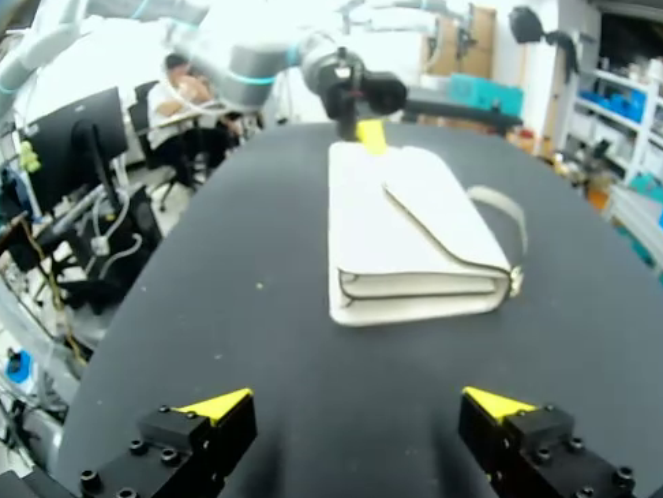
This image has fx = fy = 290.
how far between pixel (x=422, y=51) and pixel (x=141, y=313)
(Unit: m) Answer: That's roughly 2.950 m.
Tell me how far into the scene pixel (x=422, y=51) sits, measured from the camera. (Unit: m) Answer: Pixel (x=422, y=51) sits about 2.193 m away.
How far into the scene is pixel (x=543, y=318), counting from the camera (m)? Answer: Roughly 0.194 m from the viewpoint.
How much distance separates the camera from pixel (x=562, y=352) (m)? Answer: Its depth is about 0.164 m.
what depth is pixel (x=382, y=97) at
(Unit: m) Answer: Its depth is about 0.358 m.
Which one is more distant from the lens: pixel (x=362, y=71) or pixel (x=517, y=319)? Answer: I'd go with pixel (x=362, y=71).
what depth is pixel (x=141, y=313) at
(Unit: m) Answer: That's 0.221 m.
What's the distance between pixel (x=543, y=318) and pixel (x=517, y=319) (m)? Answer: Around 0.029 m, point to point.
